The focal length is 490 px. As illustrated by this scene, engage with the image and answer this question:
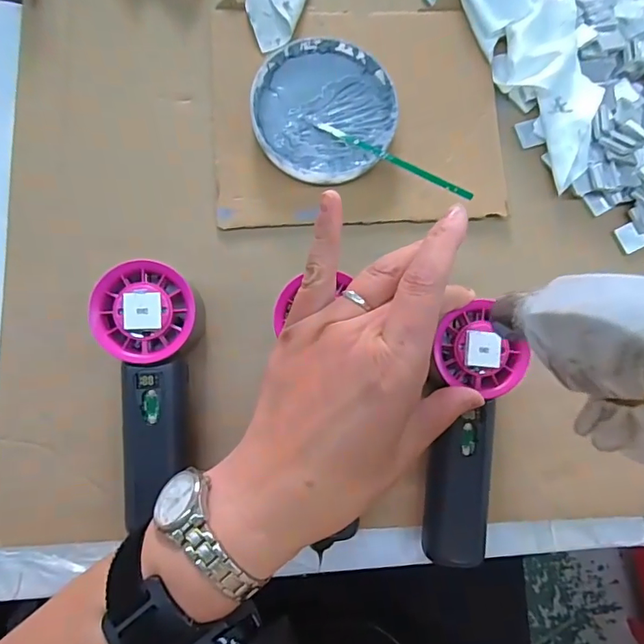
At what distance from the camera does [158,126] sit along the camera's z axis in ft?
1.118

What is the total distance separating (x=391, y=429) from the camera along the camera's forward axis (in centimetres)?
21.5

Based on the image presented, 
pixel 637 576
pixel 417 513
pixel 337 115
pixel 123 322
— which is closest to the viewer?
pixel 123 322

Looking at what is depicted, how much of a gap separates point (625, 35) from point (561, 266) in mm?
187

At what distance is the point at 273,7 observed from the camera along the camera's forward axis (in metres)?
0.355

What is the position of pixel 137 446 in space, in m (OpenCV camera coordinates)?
(-0.105, 0.072, 0.280)

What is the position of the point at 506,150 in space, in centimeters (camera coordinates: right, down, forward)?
(13.5, -12.6, 35.9)

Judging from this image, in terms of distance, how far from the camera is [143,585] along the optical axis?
0.210 meters

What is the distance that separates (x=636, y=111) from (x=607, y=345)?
0.298 metres

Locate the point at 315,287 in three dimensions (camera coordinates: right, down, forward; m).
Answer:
(-0.003, -0.017, 0.243)

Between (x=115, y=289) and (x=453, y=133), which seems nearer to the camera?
(x=115, y=289)

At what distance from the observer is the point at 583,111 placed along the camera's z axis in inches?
13.85

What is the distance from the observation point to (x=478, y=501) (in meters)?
0.294

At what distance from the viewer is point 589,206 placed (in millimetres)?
359

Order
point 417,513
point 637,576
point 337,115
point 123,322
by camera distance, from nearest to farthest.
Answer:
1. point 123,322
2. point 417,513
3. point 337,115
4. point 637,576

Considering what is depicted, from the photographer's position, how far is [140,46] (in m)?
0.347

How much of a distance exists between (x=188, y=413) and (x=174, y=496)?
3.23 inches

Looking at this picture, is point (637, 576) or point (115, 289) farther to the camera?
point (637, 576)

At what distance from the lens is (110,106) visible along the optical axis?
33.3 centimetres

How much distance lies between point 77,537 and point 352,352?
0.222 m

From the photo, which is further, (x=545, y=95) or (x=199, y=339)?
(x=545, y=95)

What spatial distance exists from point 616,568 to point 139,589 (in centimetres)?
116.3

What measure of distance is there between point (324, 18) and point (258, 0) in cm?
5.0
